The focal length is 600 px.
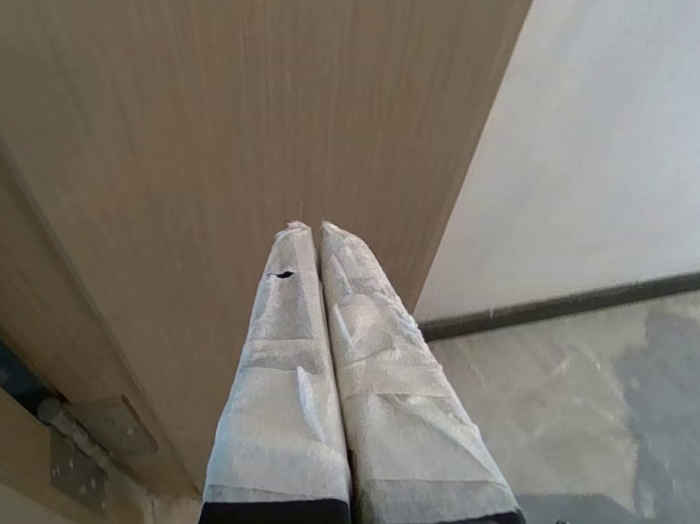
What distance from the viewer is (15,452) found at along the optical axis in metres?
0.347

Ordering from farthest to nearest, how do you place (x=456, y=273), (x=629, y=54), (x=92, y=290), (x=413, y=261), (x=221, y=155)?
(x=456, y=273) > (x=629, y=54) > (x=413, y=261) > (x=92, y=290) > (x=221, y=155)

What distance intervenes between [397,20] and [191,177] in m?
0.097

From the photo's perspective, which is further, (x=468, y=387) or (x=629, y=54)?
(x=468, y=387)

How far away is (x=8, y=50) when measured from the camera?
170mm

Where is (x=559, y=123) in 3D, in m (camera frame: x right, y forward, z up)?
(0.173, 0.532, 0.116)

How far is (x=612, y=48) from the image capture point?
473 mm

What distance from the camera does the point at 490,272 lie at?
74.3cm

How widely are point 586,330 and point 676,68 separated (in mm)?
441

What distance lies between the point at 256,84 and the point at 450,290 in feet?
1.905

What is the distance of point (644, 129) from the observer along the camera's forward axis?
0.575m

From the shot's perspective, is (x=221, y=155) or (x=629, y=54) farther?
(x=629, y=54)

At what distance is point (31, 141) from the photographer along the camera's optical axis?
0.201 metres

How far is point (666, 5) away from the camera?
45.2 cm

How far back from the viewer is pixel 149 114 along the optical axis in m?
0.204

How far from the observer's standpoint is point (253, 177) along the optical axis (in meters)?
0.243

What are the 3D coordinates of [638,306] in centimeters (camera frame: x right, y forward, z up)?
(40.0, 90.4, -6.4)

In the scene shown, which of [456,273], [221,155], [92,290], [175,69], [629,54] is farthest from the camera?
[456,273]

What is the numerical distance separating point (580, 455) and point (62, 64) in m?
0.763

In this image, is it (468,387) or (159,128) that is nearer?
(159,128)

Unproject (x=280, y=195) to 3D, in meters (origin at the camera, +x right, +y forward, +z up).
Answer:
(-0.031, 0.256, 0.029)

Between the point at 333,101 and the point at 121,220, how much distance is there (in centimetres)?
10.3

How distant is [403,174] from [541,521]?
609mm
